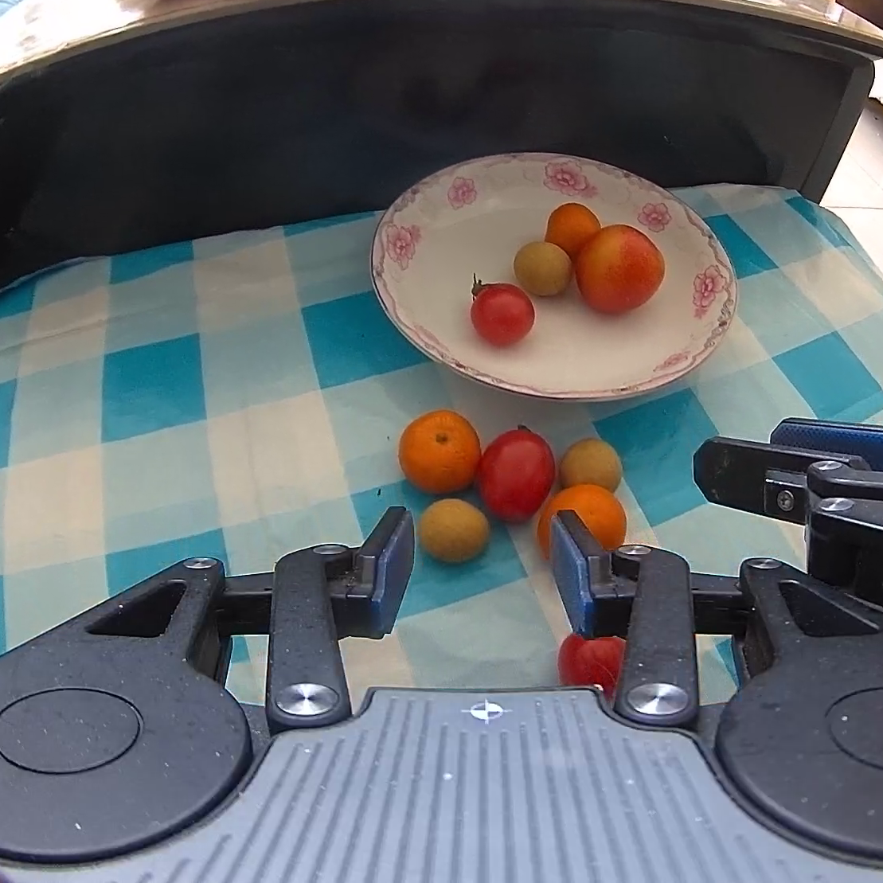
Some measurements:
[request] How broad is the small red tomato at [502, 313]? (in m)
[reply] roughly 0.029 metres
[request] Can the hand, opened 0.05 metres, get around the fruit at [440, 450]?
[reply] yep
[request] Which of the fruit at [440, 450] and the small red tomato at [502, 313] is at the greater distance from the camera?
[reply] the small red tomato
